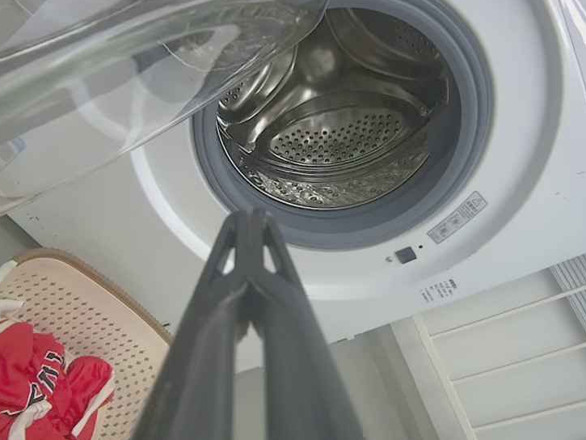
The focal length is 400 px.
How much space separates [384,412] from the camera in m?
1.628

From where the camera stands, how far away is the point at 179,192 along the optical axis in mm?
528

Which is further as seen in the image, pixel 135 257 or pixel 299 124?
pixel 299 124

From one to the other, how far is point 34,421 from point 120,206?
10.52 inches

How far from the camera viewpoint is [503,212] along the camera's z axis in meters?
0.526

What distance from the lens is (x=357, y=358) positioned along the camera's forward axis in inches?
64.45

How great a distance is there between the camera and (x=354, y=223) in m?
0.572

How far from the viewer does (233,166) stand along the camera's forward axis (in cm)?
52.4

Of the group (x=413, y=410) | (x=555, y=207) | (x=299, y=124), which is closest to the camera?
(x=555, y=207)

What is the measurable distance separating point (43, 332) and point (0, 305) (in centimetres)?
7.6

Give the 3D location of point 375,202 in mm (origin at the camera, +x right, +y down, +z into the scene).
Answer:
(113, -25, 569)

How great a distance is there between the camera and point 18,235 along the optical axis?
56.5 centimetres

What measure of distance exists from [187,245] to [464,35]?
0.422 metres

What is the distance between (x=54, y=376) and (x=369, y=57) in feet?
2.447

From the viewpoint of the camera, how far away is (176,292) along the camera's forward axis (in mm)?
608

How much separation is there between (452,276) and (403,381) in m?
1.500

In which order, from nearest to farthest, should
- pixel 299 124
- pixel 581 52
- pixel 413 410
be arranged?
pixel 581 52
pixel 299 124
pixel 413 410

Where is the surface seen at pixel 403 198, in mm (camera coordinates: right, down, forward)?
(147, -29, 548)

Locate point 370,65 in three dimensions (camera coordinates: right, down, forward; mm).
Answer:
(154, -309, 797)

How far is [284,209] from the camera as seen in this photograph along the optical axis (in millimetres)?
587

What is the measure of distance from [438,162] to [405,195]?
2.43 inches

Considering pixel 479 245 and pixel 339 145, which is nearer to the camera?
pixel 479 245

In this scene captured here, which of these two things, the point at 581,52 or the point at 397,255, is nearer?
the point at 581,52
